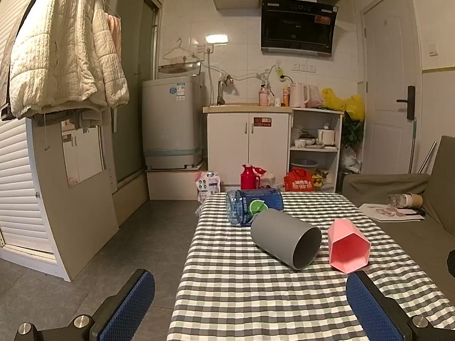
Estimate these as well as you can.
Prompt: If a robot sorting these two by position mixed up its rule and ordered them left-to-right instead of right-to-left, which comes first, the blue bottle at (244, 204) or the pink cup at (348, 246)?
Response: the blue bottle

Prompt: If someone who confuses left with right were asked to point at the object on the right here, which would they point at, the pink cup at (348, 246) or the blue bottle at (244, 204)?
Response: the blue bottle

